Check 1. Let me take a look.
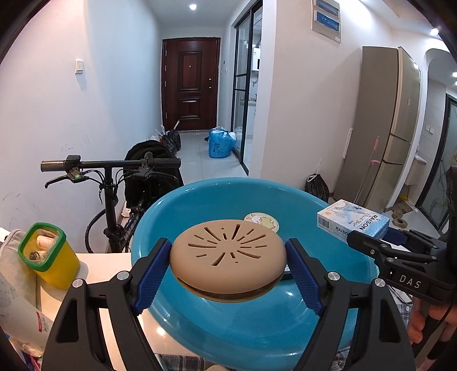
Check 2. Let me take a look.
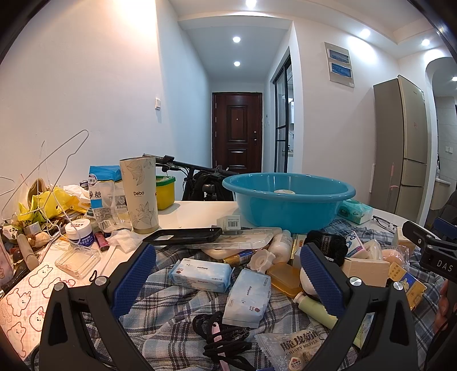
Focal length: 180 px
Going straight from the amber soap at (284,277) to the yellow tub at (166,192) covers 40 centimeters.
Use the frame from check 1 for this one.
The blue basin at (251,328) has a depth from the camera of 18 centimeters.
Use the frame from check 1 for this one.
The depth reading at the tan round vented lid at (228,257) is 10 centimeters.
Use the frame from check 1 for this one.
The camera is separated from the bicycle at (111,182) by 46 centimeters.
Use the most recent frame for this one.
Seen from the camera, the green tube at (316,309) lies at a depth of 15 centimeters.
